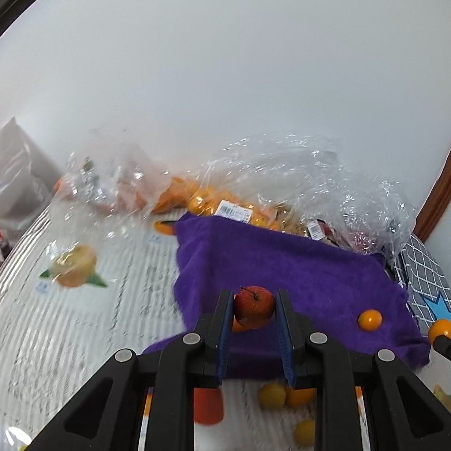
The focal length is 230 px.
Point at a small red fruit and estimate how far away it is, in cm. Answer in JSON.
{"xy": [253, 302], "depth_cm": 11.5}
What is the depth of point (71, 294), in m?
0.172
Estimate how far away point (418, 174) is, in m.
0.531
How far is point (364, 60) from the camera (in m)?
0.331
